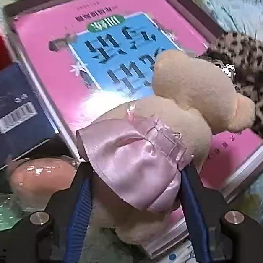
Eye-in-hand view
How wide is the pink satin skirt at <162, 128>, so I know how far to open the claw? Roughly is fine.
=> Approximately 5 cm.
closest to cam between the shallow dark tray at <181, 3> and the pink satin skirt at <162, 128>?
=> The pink satin skirt.
What's the camera's distance to the dark blue box at <2, 120>? Roughly is fine.
=> Approximately 17 cm.
I'd like the distance from the camera to the pink book at <107, 48>. Roughly is fine.
=> Approximately 29 cm.
